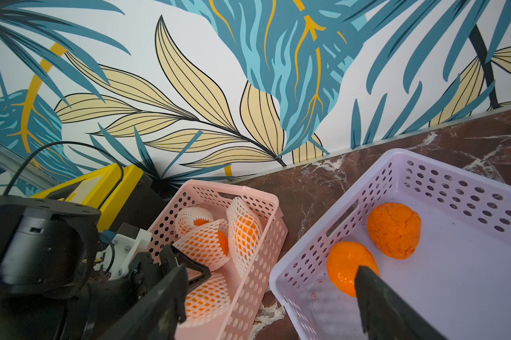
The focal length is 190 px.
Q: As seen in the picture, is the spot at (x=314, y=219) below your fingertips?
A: nope
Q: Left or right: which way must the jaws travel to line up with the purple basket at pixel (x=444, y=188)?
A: right
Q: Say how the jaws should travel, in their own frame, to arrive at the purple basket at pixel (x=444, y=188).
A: right 23.4 centimeters / down 5.1 centimeters / forward 15.8 centimeters
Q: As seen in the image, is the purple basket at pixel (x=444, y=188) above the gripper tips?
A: yep
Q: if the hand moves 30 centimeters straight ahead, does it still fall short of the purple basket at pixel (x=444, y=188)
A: nope
